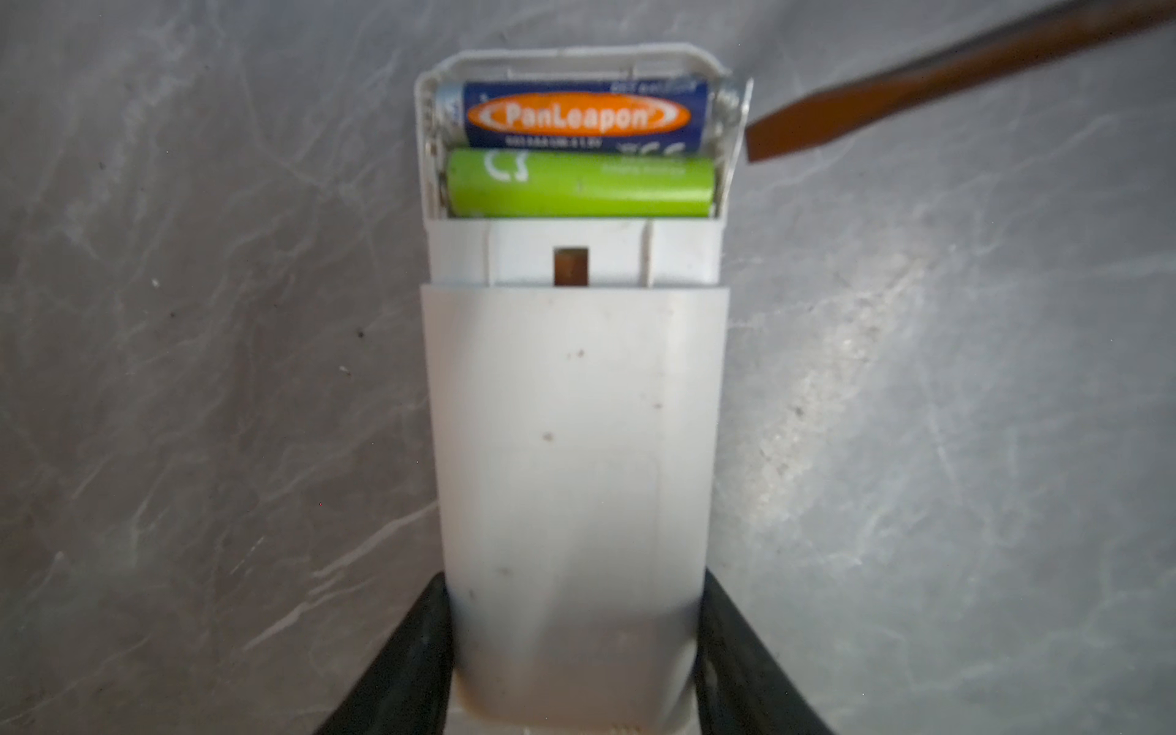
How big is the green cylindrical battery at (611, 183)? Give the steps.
Actual size ≈ 4.4 cm
Edges: (446, 183), (714, 183)
Size in the image = 714 - 446 = 268 px
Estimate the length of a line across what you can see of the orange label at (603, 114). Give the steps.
Actual size ≈ 3.5 cm
Edges: (469, 111), (690, 117)
Size in the image = √((690 - 469)² + (117 - 111)²) = 221 px
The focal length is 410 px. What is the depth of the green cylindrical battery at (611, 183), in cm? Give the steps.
Depth = focal length × actual size / size in the image = 410 × 4.4 / 268 = 6.7 cm
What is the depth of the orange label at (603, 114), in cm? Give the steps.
Depth = focal length × actual size / size in the image = 410 × 3.5 / 221 = 6.5 cm
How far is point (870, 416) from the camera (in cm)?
8.2
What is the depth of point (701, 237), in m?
0.068
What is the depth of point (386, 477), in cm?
10.4
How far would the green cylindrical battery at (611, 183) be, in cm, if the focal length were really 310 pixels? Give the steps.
Depth = focal length × actual size / size in the image = 310 × 4.4 / 268 = 5.1 cm
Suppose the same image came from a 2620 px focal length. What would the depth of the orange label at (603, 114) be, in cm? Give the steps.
Depth = focal length × actual size / size in the image = 2620 × 3.5 / 221 = 41.5 cm
